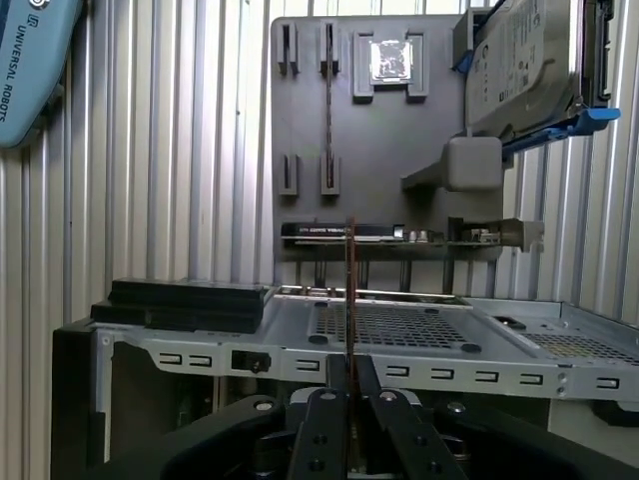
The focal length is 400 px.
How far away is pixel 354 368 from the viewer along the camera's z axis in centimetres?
14.9

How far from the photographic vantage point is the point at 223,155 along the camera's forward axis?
35.6 cm

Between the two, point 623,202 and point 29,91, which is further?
point 623,202

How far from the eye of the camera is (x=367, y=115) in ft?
1.133

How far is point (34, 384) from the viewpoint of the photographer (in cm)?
37.1

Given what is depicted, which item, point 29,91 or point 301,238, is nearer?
point 301,238

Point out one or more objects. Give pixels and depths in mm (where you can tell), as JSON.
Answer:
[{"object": "tray", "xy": [379, 140], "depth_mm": 347}, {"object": "drive", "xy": [519, 60], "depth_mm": 249}, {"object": "chip", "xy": [389, 59], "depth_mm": 331}, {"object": "thin strip", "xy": [349, 290]}]

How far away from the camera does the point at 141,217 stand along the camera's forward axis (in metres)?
0.360

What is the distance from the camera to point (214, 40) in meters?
0.350

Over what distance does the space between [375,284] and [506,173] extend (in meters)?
0.155

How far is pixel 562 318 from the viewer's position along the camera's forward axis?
34.4 centimetres

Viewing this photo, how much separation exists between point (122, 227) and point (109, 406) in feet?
0.654

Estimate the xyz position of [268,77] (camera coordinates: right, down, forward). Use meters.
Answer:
(-0.046, -0.148, 0.351)

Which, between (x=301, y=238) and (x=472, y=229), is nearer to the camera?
(x=301, y=238)

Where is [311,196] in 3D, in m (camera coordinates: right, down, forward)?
(-0.008, -0.042, 0.351)

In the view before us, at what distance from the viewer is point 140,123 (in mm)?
355

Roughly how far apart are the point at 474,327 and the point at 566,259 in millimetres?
169

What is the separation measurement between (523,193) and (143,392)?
36.2cm
